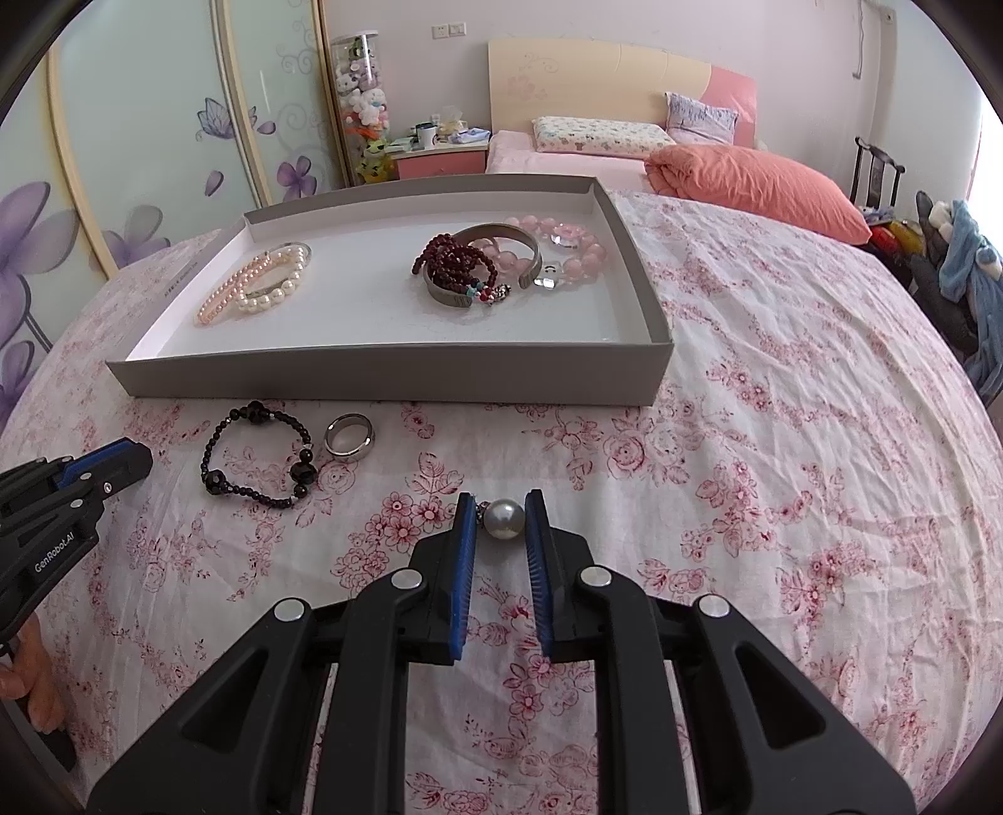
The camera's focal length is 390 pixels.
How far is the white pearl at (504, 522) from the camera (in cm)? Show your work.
True size ~ 1.3 cm
Opposite edges: (504, 498), (504, 539)
Size in pixels = 539 - 498 = 41 px
Distance = focal length * true size / size in pixels = 390 * 1.3 / 41 = 12.4 cm
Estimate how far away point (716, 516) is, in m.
0.123
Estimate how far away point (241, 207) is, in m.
1.111
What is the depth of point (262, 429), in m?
0.157
